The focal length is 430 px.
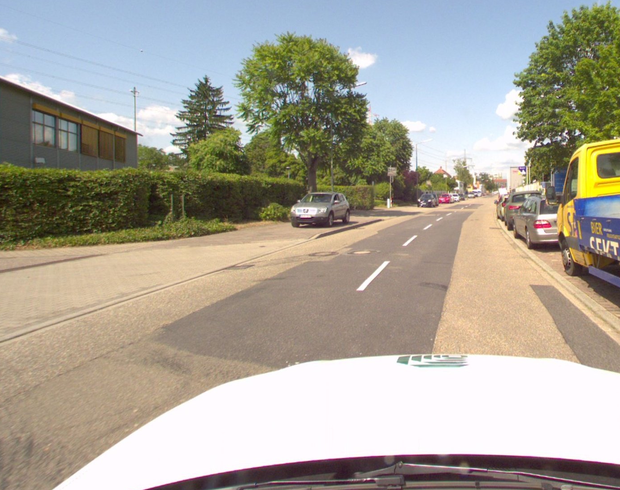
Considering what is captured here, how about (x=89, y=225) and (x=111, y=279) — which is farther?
(x=89, y=225)

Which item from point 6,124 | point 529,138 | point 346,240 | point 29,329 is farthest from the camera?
point 6,124

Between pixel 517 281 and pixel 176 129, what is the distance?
242ft

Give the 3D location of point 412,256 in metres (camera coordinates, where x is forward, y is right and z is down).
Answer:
(10.57, 2.55, 0.31)

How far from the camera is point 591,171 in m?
5.90

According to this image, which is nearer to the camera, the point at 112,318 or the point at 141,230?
the point at 112,318

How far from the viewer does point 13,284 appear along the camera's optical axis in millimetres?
9710

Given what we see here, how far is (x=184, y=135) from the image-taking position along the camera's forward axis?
2843 inches

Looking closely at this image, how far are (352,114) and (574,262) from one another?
21840mm

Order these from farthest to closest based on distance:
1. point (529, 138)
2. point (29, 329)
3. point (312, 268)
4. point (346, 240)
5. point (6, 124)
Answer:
point (6, 124), point (529, 138), point (346, 240), point (312, 268), point (29, 329)

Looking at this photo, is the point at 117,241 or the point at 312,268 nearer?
the point at 312,268

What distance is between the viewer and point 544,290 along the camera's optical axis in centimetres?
637

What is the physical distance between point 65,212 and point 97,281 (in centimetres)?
735

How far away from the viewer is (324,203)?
66.3 feet

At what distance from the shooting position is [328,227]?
65.1 feet

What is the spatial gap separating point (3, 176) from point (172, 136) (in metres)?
59.6

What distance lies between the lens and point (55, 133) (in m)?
30.9

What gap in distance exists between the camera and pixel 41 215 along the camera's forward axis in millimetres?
15796

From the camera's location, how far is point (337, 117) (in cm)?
2729

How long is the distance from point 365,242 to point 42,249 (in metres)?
9.20

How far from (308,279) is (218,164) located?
148ft

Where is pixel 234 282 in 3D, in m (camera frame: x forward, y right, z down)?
(8.93, -1.28, 0.65)

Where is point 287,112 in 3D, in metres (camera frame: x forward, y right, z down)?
(27.45, -1.25, -8.08)
